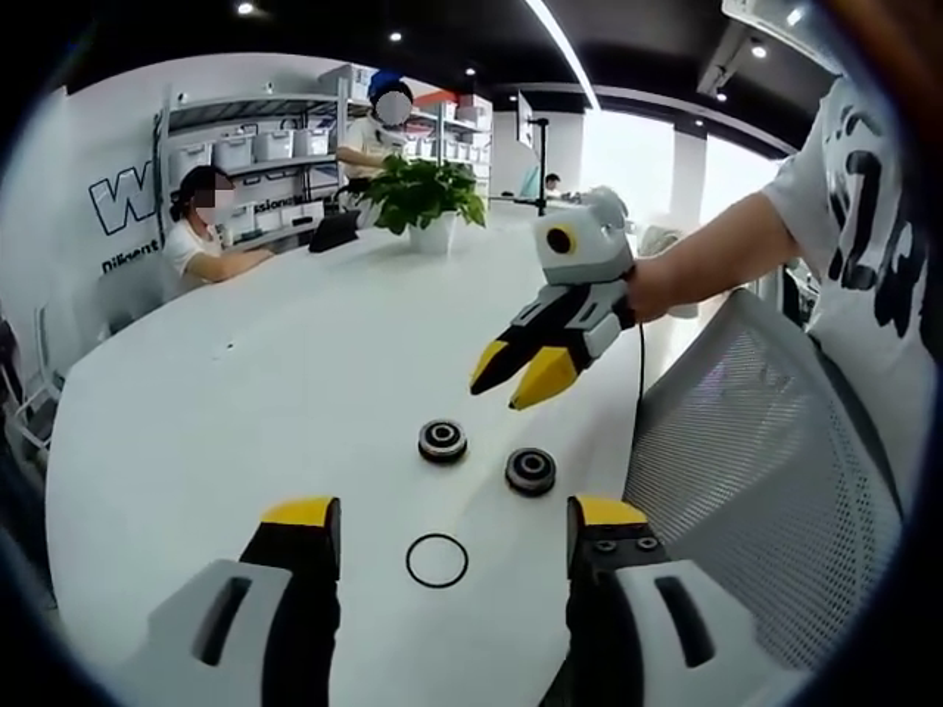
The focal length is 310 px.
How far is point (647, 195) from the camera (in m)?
3.98
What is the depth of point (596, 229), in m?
0.21
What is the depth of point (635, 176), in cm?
392.8
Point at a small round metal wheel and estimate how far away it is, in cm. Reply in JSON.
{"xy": [444, 442], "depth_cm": 26.3}
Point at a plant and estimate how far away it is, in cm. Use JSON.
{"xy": [414, 192], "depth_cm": 75.3}
